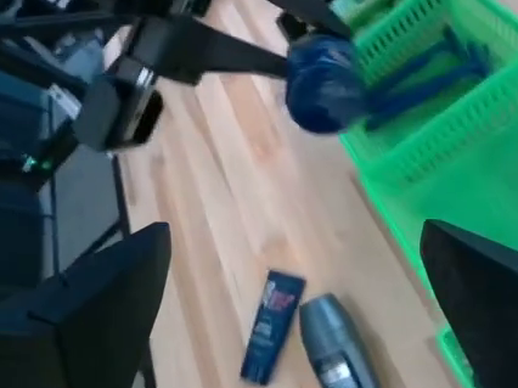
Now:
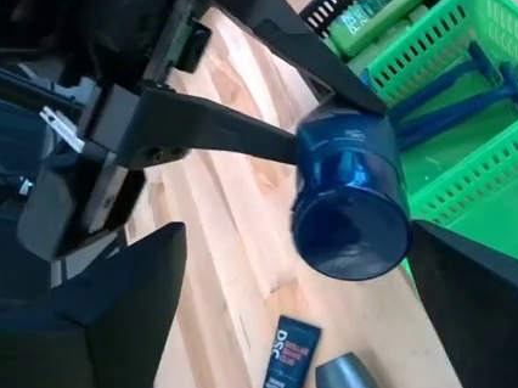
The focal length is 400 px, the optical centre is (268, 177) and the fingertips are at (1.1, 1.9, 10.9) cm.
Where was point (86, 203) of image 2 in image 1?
[124, 112]
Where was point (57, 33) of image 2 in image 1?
out of view
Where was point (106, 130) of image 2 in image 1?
[142, 50]
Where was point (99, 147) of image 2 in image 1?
[136, 64]
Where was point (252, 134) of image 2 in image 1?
[253, 55]
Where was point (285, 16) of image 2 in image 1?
out of view
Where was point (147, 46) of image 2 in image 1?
out of view
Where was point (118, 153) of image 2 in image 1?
[151, 67]
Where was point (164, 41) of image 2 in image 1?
out of view
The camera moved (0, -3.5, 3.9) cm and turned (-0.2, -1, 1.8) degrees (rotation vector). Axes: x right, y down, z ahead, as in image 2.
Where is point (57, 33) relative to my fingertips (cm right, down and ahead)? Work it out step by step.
In image 1: out of view, so can't triangulate
Estimated depth ≈ 12.1 cm
Right of the camera = (x − centre x) × depth ÷ focal length = (57 − 268) × 12.1 ÷ 400 = -6.4 cm
Down from the camera = (y − centre y) × depth ÷ focal length = (33 − 177) × 12.1 ÷ 400 = -4.4 cm
From the fingertips = (right, down, depth) − fingertips = (-6.4, -4.4, 12.1) − (1.1, 1.9, 10.9) = (-7.5, -6.3, 1.2) cm
Between the fingers? no
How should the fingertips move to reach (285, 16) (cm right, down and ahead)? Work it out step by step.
In image 1: out of view, so can't triangulate
Estimated depth ≈ 13.0 cm
Right of the camera = (x − centre x) × depth ÷ focal length = (285 − 268) × 13.0 ÷ 400 = 0.6 cm
Down from the camera = (y − centre y) × depth ÷ focal length = (16 − 177) × 13.0 ÷ 400 = -5.2 cm
From the fingertips = (right, down, depth) − fingertips = (0.6, -5.2, 13.0) − (1.1, 1.9, 10.9) = (-0.5, -7.1, 2.1) cm
Between the fingers? no
